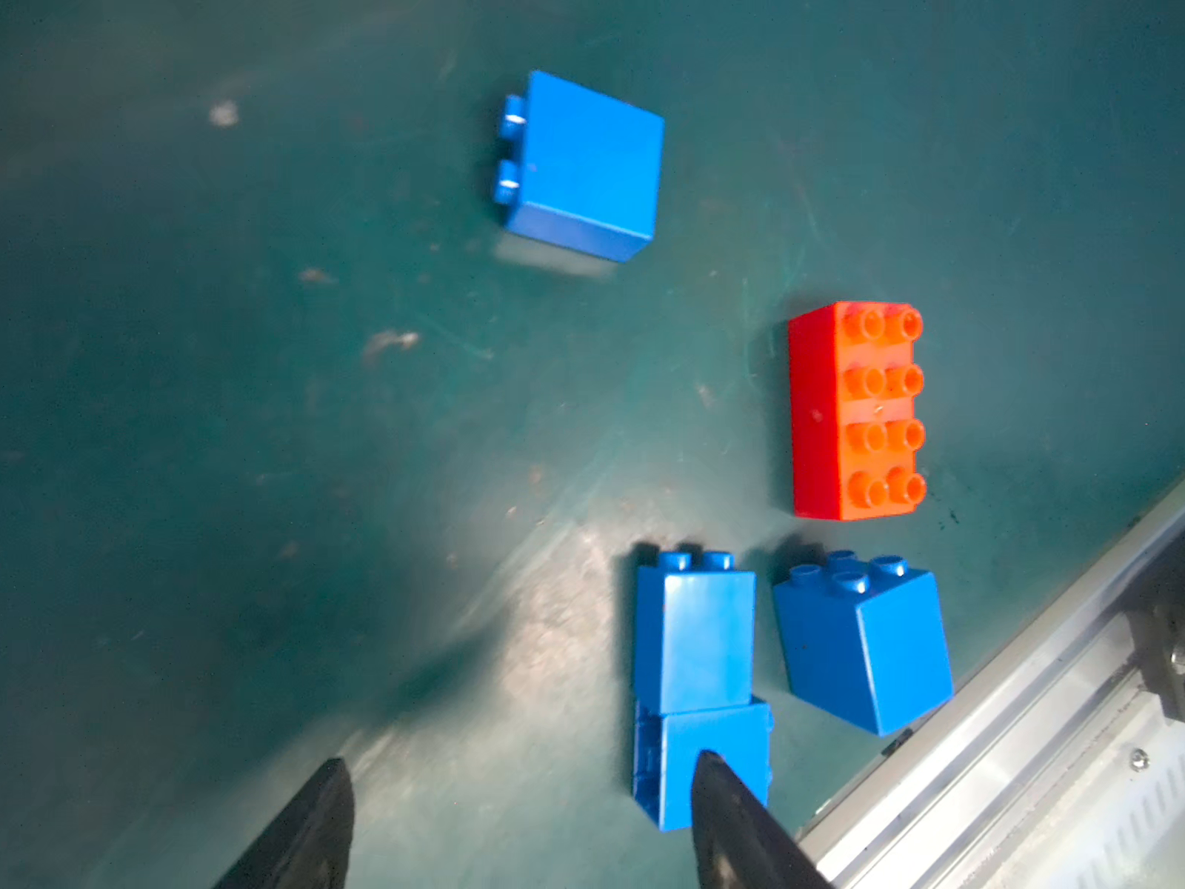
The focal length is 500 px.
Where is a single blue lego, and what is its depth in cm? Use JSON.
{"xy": [864, 654], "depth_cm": 14.6}
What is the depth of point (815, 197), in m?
0.170
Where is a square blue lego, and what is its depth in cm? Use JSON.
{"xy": [579, 169], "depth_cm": 12.9}
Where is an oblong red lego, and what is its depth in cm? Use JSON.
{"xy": [853, 412], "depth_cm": 15.8}
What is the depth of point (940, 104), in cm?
18.5
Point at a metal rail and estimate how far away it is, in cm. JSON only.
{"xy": [1049, 693], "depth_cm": 21.8}
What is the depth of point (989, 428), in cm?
20.1
